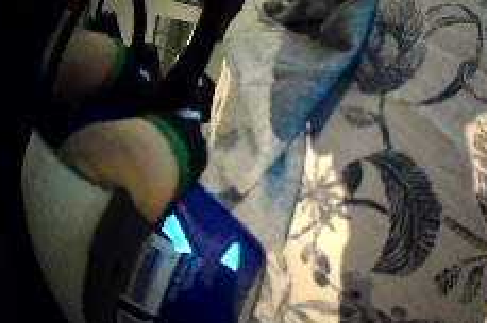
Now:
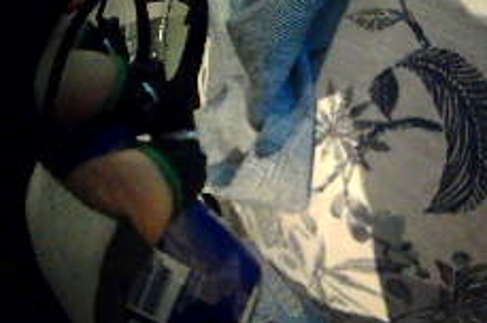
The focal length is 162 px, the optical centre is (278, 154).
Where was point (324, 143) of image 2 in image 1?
[304, 202]
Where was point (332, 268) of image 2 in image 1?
[295, 305]
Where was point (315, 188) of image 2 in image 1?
[291, 235]
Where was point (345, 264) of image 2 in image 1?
[306, 303]
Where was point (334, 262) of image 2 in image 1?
[298, 300]
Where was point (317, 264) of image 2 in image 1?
[283, 300]
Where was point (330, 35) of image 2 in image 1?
[324, 120]
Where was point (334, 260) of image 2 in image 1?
[298, 298]
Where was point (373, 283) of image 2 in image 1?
out of view
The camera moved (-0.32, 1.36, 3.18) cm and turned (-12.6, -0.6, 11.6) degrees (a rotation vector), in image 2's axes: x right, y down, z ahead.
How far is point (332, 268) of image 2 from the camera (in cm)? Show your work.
Same point in image 1: (295, 305)
Lens distortion: too large to triangulate
Depth ≈ 13.9 cm
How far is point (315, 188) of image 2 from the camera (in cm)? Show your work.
Same point in image 1: (291, 235)
Lens distortion: too large to triangulate
Depth ≈ 13.0 cm
